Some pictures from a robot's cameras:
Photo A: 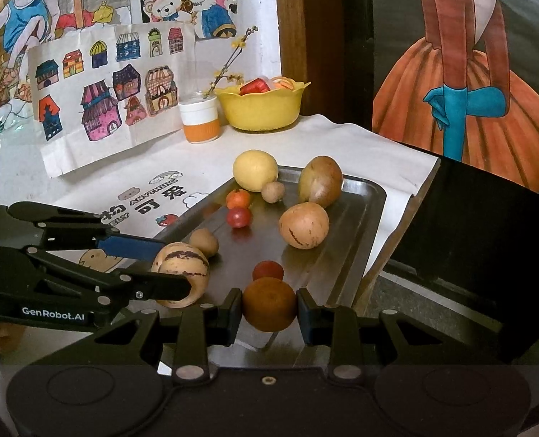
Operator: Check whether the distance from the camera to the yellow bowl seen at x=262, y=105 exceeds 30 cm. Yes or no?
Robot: Yes
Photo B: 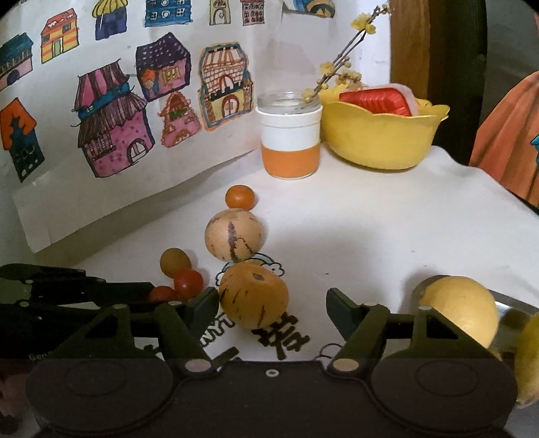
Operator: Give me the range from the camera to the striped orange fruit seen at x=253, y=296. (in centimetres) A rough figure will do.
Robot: 14
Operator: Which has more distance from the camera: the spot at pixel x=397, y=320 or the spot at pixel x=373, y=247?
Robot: spot at pixel x=373, y=247
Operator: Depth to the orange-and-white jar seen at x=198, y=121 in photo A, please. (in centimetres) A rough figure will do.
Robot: 52
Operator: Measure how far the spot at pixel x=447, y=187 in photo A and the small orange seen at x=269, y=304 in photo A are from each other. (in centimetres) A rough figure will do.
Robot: 82
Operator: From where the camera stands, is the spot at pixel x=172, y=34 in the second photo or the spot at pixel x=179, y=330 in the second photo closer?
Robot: spot at pixel x=179, y=330 in the second photo
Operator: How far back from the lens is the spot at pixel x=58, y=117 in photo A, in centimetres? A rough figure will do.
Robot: 34
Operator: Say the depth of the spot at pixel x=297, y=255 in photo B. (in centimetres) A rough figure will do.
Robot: 23
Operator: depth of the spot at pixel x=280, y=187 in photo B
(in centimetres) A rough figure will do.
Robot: 32
